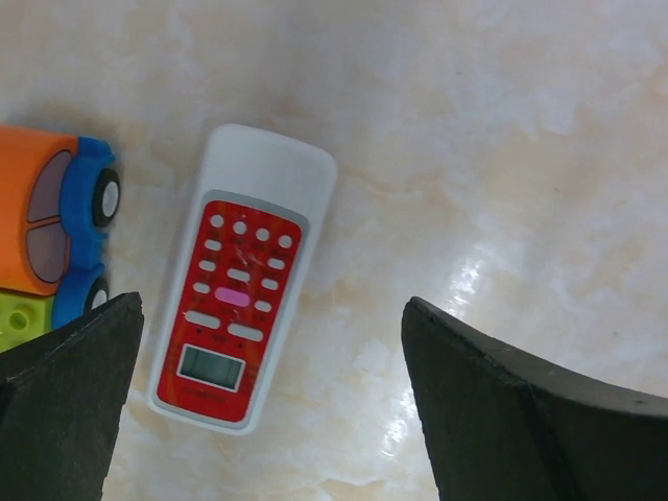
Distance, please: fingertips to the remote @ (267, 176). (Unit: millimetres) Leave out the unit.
59
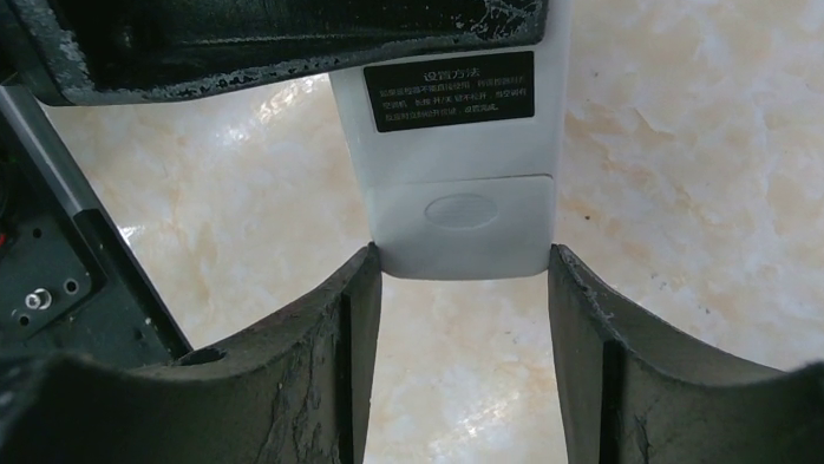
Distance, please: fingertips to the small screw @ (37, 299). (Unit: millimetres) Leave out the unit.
327
